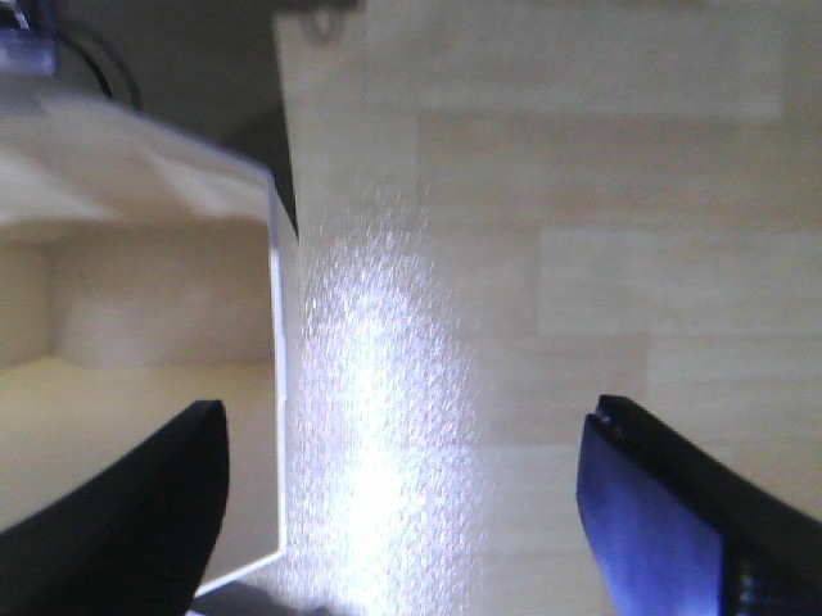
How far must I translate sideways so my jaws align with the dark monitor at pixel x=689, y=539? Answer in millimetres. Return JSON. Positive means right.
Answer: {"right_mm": 34}
